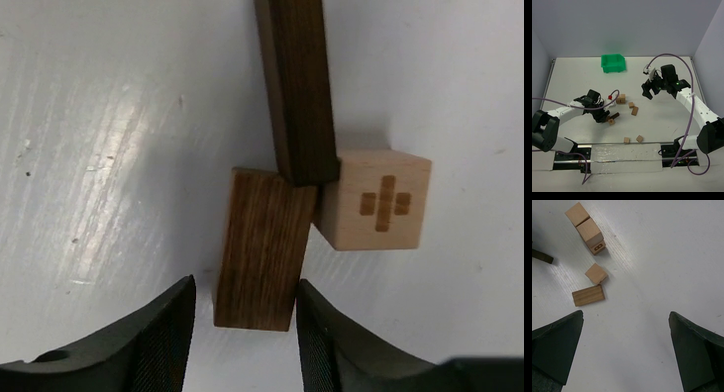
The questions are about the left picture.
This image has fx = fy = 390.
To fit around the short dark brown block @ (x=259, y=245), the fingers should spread 2.8 cm.
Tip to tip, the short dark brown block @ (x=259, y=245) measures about 5.7 cm.
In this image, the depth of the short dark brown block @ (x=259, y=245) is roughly 13.4 cm.
